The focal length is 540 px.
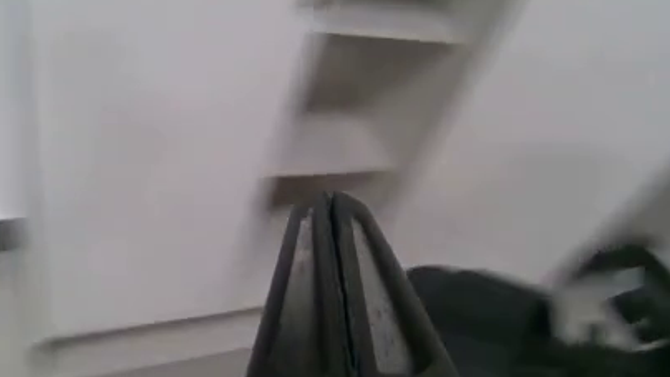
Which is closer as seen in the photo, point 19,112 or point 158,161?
point 19,112

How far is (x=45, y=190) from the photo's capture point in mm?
498

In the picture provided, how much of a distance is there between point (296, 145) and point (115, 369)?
399 millimetres

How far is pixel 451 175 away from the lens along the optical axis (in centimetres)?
78.0

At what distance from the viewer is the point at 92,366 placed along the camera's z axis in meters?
0.680

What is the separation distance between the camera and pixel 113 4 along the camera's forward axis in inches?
17.32

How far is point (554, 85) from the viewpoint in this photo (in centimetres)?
69.6

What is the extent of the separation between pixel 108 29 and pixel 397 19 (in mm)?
307

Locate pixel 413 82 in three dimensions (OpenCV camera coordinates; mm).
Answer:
(95, -132, 712)

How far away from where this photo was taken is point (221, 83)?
1.758ft

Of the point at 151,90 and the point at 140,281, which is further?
the point at 140,281

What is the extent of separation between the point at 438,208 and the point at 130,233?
1.414 feet

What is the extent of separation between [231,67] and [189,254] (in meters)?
0.242

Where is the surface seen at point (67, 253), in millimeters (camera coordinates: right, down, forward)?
(-288, 69, 552)

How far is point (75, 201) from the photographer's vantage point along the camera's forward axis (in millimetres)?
523

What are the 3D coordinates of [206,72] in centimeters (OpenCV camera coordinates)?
(-12.5, -11.0, 52.0)

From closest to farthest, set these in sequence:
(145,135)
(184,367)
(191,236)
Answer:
(145,135)
(191,236)
(184,367)

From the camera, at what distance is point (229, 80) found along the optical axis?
540 millimetres

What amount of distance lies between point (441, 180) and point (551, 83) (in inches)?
7.09

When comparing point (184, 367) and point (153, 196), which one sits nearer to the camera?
point (153, 196)

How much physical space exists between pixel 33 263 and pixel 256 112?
0.922ft

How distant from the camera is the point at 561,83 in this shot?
691 mm

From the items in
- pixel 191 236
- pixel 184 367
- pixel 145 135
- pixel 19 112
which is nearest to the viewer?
pixel 19 112
